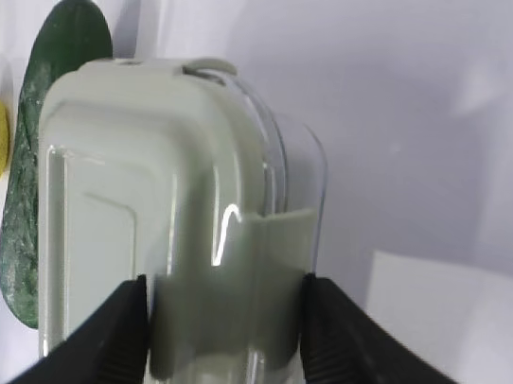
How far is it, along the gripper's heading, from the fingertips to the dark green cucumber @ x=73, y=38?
Around 10.8 cm.
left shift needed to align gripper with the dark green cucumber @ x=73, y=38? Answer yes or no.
Yes.
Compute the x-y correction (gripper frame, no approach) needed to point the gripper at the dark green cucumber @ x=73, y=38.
6.0 cm left / 5.8 cm up.
